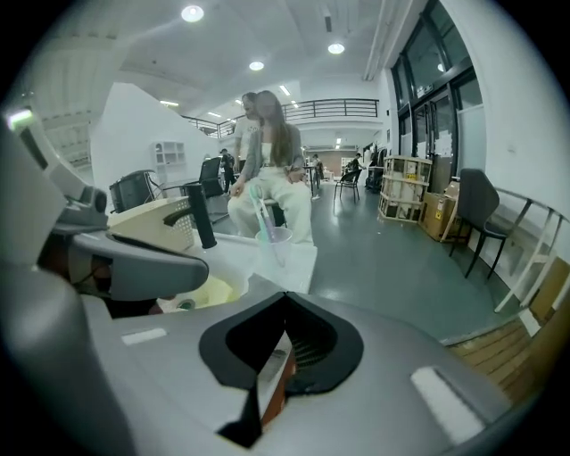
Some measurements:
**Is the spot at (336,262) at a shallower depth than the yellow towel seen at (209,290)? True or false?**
false

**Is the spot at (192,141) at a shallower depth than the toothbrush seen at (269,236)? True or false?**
false

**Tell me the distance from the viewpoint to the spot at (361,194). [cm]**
That's 305.1 centimeters.

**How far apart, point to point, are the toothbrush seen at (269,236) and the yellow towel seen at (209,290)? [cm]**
~18.6 centimeters

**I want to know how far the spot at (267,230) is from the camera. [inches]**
It's roughly 10.2 inches from the lens.

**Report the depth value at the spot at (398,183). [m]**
That's 1.406 meters.

